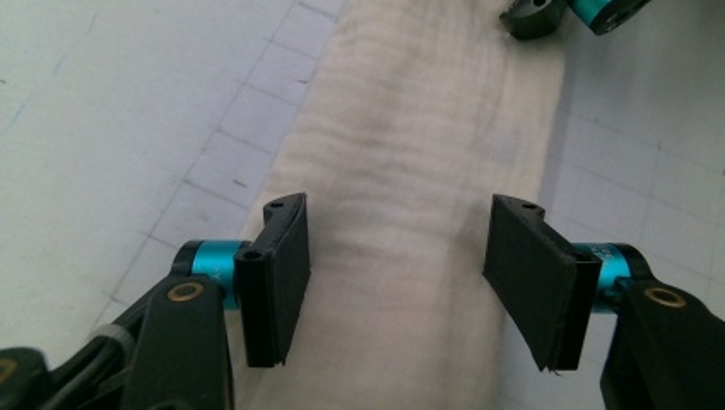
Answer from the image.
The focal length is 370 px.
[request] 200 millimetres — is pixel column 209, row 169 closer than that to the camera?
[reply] Yes.
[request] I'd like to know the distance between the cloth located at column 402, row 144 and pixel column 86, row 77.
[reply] 110 millimetres.
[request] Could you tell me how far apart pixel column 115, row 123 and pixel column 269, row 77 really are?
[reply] 53 millimetres.
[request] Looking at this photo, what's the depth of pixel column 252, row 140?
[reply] 123 millimetres.
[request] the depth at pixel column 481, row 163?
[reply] 118 millimetres.
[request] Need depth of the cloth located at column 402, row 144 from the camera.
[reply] 111 millimetres.
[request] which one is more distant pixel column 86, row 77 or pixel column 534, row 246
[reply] Pixel column 86, row 77.
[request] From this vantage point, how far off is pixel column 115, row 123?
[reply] 121 millimetres.
